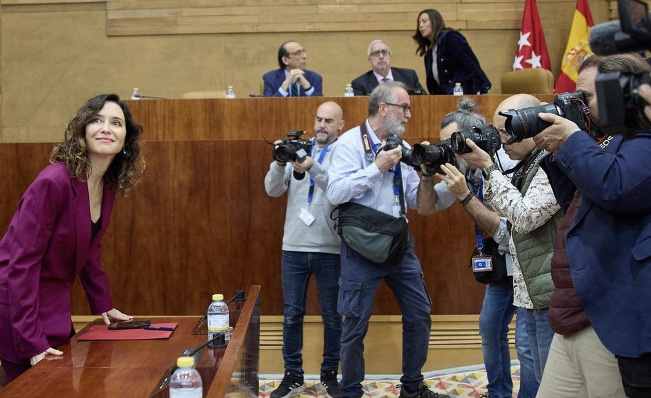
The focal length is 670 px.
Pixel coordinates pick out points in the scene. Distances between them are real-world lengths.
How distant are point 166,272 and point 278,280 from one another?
2.01 ft

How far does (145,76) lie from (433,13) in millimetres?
2849

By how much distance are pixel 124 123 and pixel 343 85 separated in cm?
395

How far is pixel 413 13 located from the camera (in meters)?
6.09

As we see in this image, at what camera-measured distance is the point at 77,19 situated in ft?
20.4

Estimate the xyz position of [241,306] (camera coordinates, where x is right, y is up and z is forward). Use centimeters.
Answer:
(-29, -37, 231)

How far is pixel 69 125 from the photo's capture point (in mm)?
2219

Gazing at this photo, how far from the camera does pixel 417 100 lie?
4.12 meters

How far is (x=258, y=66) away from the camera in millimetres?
6161

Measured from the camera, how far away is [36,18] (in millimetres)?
6222

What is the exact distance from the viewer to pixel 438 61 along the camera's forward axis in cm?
467

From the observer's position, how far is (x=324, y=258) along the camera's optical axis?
3.28 m

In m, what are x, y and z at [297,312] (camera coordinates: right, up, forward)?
(-0.14, -0.56, 3.32)

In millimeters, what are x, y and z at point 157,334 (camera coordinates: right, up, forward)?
(-534, -431, 2149)

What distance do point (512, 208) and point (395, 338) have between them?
170 centimetres

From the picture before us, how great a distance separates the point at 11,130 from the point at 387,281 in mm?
4619

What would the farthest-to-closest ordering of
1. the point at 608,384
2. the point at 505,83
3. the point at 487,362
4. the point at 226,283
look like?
the point at 505,83 → the point at 226,283 → the point at 487,362 → the point at 608,384

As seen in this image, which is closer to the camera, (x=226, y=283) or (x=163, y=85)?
(x=226, y=283)

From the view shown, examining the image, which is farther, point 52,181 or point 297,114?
point 297,114

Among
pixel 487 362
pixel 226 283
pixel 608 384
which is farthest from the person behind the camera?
pixel 226 283

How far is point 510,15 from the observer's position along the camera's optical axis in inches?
240

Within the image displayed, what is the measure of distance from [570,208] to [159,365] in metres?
1.15

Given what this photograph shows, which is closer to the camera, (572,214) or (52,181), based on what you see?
(572,214)
